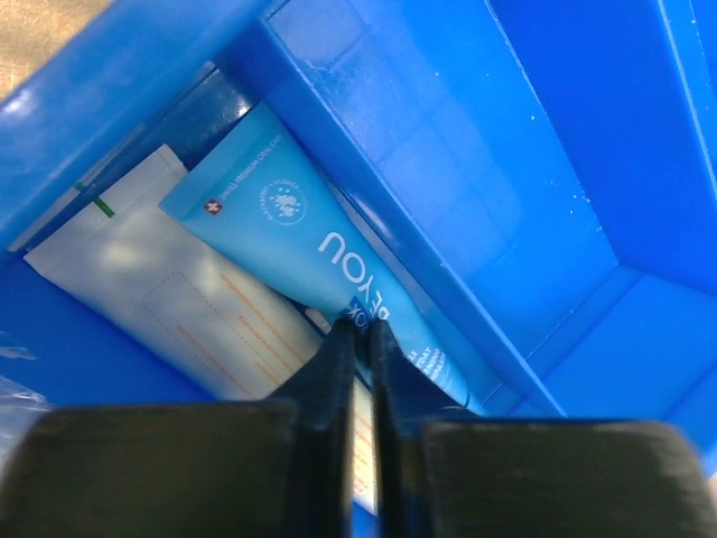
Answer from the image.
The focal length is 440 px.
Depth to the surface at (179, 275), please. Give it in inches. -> The surface at (179, 275) sits about 4.9 inches away.
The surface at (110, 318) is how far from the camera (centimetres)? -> About 12.4 centimetres.
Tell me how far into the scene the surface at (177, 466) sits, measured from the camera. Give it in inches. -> That's 1.2 inches.
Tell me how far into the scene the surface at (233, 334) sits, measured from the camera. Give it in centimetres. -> Approximately 13.0 centimetres.
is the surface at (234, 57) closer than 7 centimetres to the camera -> Nope
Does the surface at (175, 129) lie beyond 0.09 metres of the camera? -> Yep
